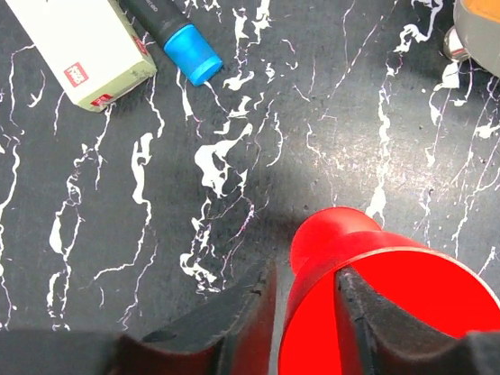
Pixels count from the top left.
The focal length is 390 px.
The lateral offset of the red cup from the gripper fingertips is 4cm right.
The red cup sits 13cm from the camera.
